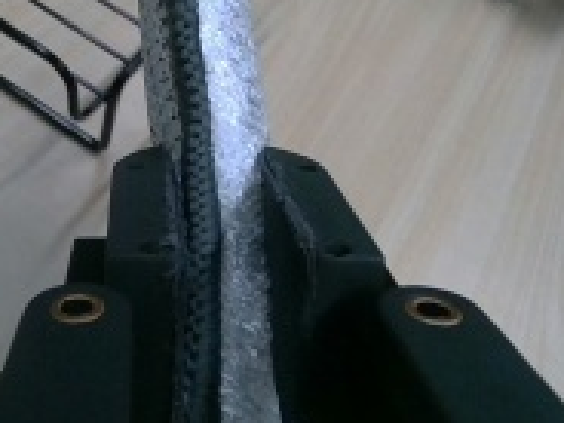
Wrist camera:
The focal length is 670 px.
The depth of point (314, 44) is 31.0 cm.
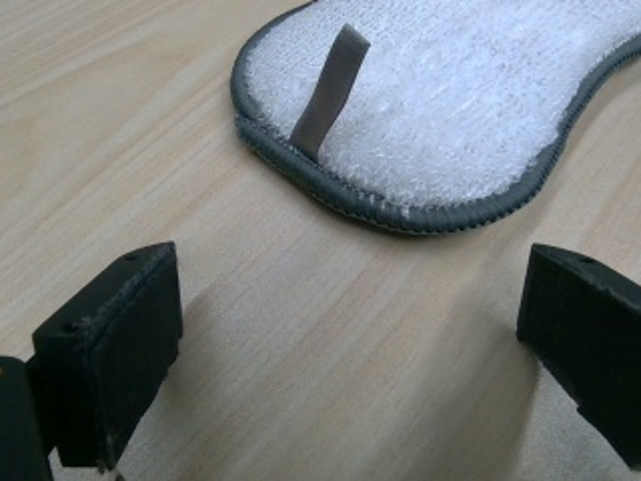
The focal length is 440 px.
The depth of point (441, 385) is 10.0 cm.
